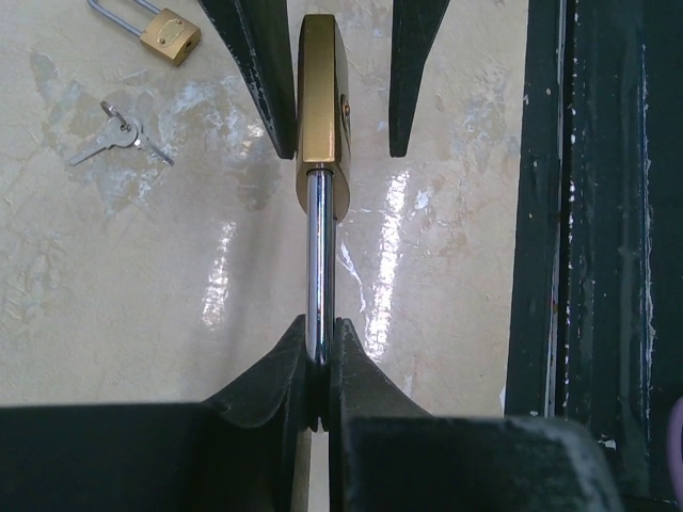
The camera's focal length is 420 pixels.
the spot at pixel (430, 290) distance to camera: 28 centimetres
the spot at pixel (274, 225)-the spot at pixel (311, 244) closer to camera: the spot at pixel (311, 244)
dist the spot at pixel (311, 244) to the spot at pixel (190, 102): 21 centimetres
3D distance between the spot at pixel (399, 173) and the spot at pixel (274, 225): 9 centimetres
